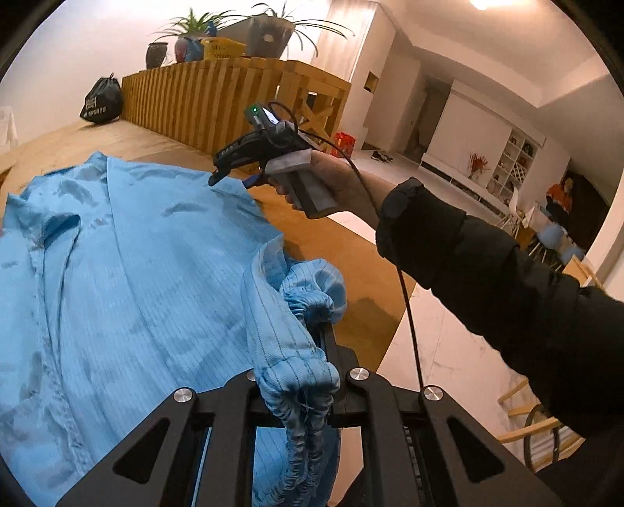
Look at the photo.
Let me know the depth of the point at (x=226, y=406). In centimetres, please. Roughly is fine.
6
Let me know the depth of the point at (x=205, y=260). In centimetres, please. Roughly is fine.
23
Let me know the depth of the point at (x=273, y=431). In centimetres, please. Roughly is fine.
13
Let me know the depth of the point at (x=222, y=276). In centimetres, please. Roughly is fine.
22
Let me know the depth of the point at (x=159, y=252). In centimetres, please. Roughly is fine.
23
